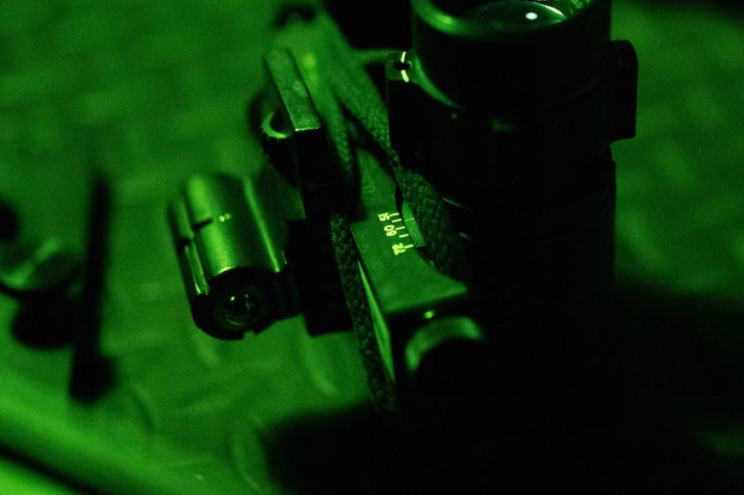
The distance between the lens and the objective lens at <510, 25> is 37.1 cm.
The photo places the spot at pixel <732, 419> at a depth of 44.5 cm.
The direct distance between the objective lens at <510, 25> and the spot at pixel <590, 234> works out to 5.3 cm.
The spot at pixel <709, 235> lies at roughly 51.5 cm from the camera.
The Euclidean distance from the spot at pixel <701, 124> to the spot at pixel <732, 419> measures 15.1 cm.
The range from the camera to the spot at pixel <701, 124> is 57.1 cm.
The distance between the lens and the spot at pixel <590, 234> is 38.2 cm.
